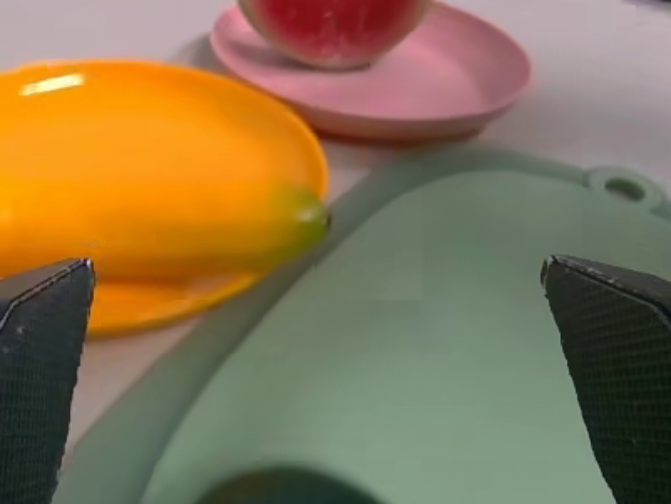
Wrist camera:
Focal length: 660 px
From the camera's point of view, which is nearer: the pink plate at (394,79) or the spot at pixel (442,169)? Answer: spot at pixel (442,169)
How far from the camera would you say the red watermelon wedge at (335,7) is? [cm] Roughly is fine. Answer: 37
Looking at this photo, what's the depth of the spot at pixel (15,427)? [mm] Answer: 70
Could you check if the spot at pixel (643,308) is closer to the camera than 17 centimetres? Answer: Yes
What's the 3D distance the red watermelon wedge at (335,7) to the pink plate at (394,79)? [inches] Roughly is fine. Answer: 2
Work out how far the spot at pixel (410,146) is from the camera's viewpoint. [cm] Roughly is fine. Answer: 35
